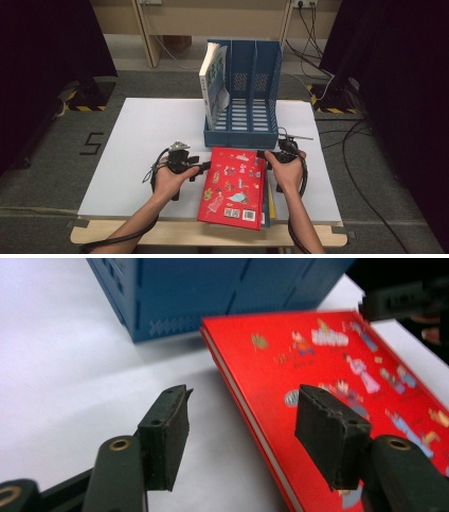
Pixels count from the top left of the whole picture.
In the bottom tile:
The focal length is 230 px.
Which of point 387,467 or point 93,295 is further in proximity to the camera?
point 93,295

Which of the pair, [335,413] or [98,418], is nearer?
[335,413]

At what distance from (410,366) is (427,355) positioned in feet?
0.235

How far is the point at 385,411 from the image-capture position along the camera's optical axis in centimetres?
16.2

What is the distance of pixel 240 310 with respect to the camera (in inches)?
8.58

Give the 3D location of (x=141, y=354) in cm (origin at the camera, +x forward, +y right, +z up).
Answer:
(17.9, -6.4, 2.4)

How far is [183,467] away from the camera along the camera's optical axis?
143 mm

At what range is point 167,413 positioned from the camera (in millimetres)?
75

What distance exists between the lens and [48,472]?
119mm

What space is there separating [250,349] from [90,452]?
0.376 ft

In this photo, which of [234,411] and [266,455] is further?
[234,411]

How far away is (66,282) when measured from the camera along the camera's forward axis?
7.67 inches

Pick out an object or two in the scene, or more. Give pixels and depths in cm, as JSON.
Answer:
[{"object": "red book", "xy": [327, 358], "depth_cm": 17.4}]

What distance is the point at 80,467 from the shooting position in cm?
12.5

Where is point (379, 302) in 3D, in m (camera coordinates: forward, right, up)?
(0.191, 0.130, 0.070)

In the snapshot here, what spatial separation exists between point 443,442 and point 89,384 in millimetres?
249

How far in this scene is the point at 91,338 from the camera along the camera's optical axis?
0.172m

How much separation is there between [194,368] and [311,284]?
16.8cm
